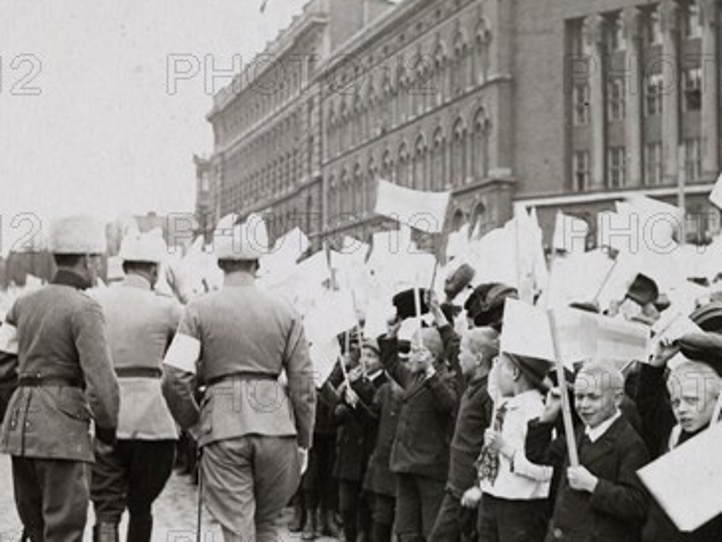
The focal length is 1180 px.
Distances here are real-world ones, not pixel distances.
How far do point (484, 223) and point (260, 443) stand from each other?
4977 centimetres

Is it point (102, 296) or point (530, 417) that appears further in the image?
point (102, 296)

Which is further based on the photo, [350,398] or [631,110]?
[631,110]

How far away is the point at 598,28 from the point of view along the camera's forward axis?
54.0 metres

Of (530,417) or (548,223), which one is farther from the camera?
(548,223)

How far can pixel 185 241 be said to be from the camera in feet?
79.5

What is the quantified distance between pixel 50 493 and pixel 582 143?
51.4 m

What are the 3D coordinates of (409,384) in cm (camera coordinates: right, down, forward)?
(29, 68, 705)

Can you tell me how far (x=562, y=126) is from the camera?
54.8 metres

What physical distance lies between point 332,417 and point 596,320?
14.0 ft

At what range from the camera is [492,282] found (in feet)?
26.1

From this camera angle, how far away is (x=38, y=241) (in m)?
6.42

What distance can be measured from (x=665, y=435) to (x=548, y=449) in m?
0.72

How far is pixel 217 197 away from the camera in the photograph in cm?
7522

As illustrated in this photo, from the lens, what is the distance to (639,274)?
8.53 meters

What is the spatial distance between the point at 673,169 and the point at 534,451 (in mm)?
47898

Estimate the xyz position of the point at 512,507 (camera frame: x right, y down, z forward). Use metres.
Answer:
(0.72, 1.11, 5.53)

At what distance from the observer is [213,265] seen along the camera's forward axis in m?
13.0

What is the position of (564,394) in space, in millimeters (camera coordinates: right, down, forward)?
(843, 510, 4871)

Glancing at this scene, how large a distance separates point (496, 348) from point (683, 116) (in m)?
48.3

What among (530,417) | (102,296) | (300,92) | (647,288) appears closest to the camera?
(530,417)

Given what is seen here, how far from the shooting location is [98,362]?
5557mm

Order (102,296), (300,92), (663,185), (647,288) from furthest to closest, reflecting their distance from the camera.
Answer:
(300,92) → (663,185) → (647,288) → (102,296)
